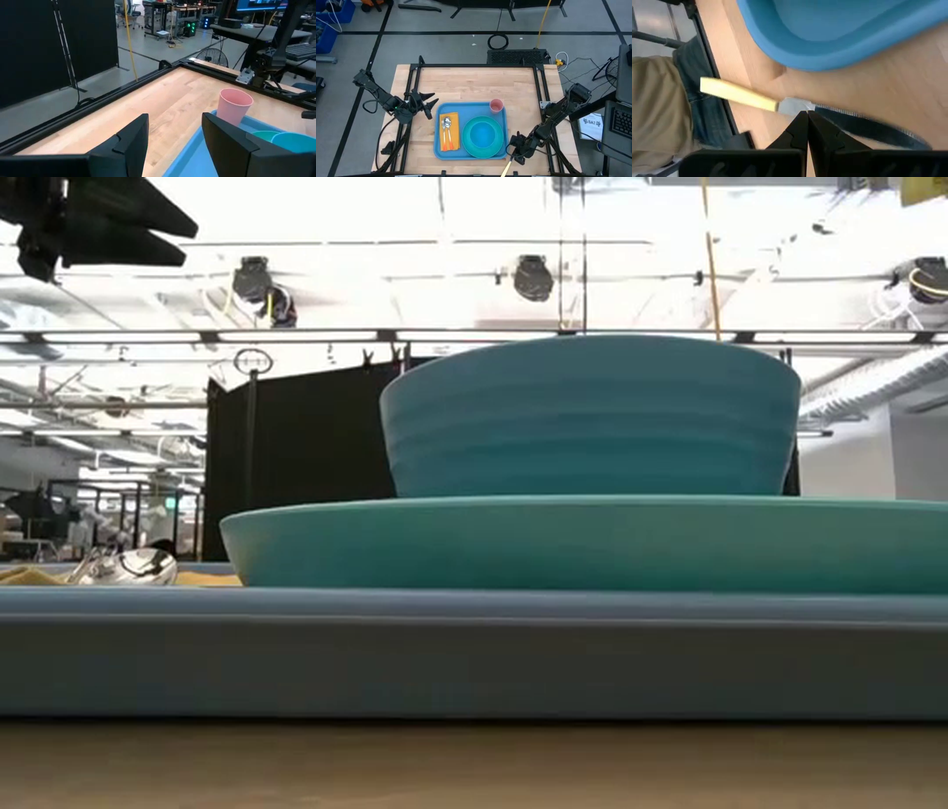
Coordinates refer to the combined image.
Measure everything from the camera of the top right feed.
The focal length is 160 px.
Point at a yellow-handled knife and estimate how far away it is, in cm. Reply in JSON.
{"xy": [755, 100], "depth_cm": 16.1}
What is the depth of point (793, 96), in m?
0.14
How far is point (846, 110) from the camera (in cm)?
11.9
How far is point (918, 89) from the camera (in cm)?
9.4
